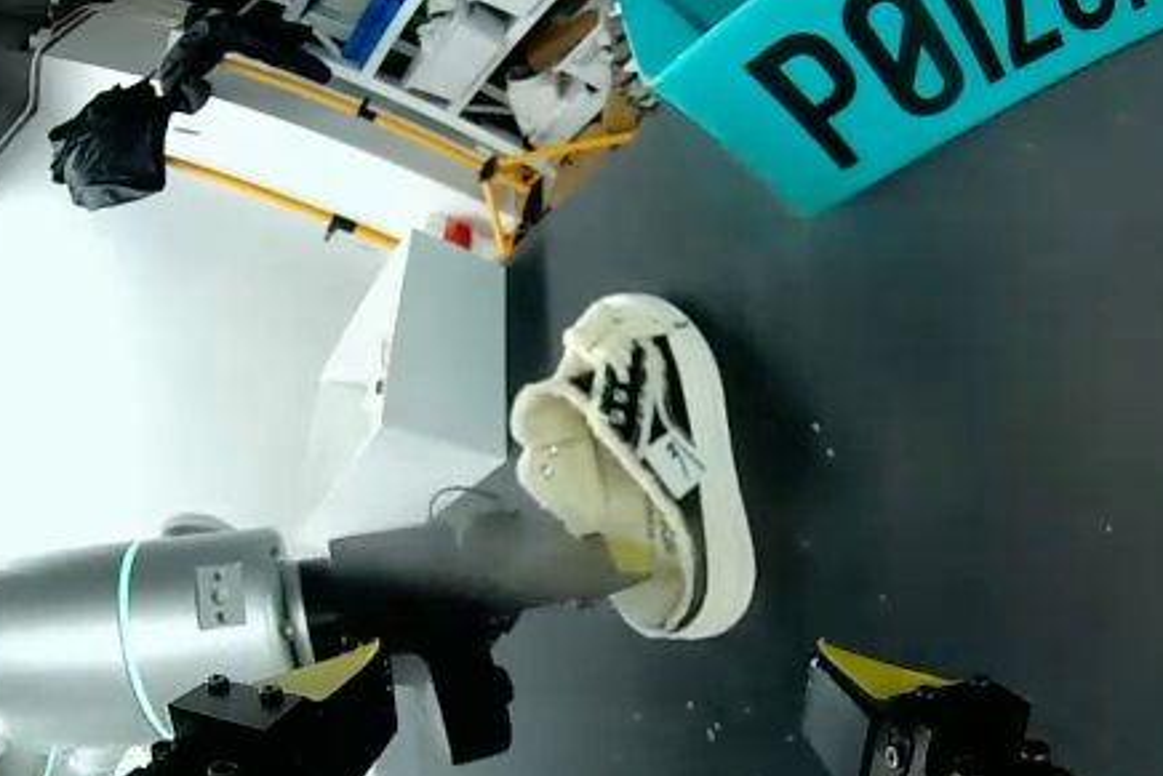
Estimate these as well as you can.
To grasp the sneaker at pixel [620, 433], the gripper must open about twelve centimetres.
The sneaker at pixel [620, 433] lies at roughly thirty-one centimetres from the camera.
